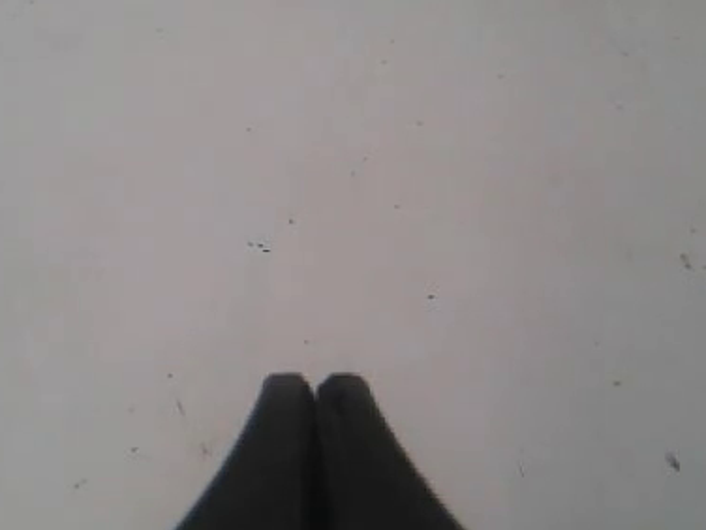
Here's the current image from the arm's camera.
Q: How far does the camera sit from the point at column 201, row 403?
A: Around 27.1 centimetres.
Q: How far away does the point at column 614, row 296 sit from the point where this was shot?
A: Looks like 29.7 centimetres.
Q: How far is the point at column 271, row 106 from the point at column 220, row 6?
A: About 9.2 centimetres, straight-line.
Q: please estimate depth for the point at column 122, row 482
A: Somewhere near 25.4 centimetres.
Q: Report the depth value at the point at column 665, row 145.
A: Its depth is about 34.9 centimetres.
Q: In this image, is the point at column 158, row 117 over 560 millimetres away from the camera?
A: Nope
